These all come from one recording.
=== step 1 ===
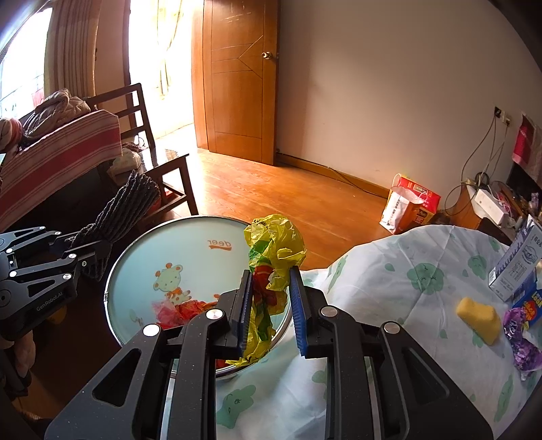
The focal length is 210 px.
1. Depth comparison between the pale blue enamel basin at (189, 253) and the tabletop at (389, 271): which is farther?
the pale blue enamel basin
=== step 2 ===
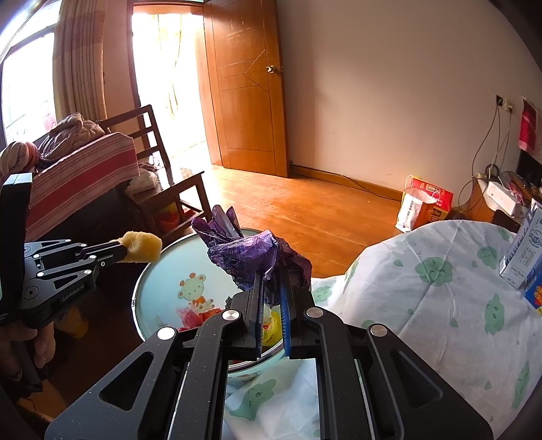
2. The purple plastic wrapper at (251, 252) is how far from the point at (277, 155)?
1762 millimeters
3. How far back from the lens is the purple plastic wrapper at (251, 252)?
121 millimeters
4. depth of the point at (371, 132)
1317 millimeters
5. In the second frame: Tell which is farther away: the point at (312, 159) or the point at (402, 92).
the point at (312, 159)
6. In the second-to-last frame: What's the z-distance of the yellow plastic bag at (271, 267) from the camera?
118 millimeters
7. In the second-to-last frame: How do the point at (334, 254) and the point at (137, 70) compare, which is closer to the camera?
the point at (334, 254)
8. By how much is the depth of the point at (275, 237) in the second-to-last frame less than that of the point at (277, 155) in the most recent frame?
1646 millimeters
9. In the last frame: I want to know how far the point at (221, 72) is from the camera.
1546 millimeters
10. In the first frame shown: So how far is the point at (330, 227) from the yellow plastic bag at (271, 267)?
1155 millimeters
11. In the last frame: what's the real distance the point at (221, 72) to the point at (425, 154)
1864 millimeters
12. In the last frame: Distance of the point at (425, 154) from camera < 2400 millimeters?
yes
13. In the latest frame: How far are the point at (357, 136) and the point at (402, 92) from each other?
521 millimeters
